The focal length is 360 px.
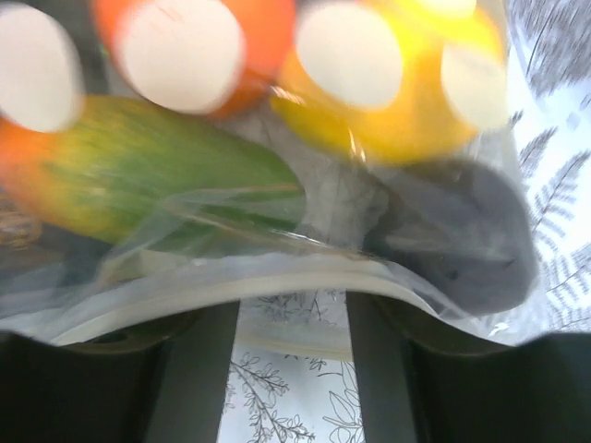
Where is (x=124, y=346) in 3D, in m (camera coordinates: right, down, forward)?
(-0.032, 0.022, 0.066)

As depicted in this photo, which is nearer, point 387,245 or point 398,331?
point 398,331

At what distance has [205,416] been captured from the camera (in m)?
0.091

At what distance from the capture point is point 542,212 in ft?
0.568

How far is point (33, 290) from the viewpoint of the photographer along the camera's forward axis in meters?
0.164

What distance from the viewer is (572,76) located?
6.92 inches

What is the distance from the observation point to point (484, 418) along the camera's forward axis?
1.81 inches

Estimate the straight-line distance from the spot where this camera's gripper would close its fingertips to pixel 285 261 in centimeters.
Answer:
1.7

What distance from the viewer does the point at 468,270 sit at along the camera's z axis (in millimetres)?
165

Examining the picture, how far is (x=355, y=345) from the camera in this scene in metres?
0.123

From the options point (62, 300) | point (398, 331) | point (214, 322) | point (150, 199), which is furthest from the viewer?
point (62, 300)

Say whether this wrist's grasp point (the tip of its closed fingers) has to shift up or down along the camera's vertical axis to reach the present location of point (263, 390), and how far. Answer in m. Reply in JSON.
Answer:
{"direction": "down", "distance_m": 0.060}

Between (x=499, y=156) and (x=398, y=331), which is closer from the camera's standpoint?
(x=398, y=331)

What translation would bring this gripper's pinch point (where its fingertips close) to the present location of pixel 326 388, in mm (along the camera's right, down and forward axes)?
(16, 58, 23)

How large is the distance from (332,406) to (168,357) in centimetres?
12.9

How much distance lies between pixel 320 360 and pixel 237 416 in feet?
0.158

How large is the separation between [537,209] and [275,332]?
140 millimetres

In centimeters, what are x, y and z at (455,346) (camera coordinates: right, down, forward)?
(3.0, 2.2, 6.7)

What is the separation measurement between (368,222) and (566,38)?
135 millimetres

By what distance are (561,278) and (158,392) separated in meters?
0.186

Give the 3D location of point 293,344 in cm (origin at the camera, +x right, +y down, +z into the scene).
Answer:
(-0.1, 5.7, 17.4)

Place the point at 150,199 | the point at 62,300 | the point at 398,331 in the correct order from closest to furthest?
the point at 398,331 < the point at 150,199 < the point at 62,300

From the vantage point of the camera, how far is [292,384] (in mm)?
173

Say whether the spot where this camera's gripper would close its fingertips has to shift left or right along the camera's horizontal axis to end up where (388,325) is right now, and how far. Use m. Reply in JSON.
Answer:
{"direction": "right", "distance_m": 0.023}

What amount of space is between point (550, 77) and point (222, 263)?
18.3cm

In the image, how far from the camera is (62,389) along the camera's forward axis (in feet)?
0.137

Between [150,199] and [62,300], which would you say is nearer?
[150,199]
